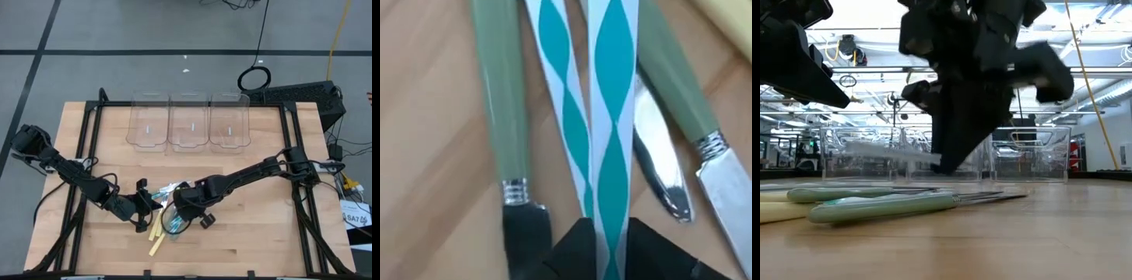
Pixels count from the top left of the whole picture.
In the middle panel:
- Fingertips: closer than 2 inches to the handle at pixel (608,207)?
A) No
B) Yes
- B
